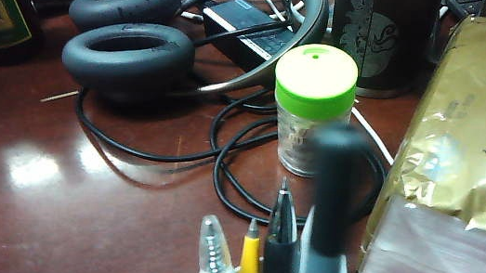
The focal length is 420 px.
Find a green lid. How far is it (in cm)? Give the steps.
Position in the image: (314, 107)
Edges: (276, 81), (355, 81)
Span in the image = 355 - 276 = 79 px
True span ≈ 4.7 cm
Depth = focal length * true span / span in the image = 420 * 4.7 / 79 = 25.0 cm
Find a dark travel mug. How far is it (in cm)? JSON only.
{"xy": [389, 9], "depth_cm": 31.0}
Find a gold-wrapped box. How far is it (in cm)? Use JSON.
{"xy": [481, 149], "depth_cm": 19.2}
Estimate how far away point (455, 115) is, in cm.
21.0
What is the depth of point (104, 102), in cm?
35.7
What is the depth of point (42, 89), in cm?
36.8
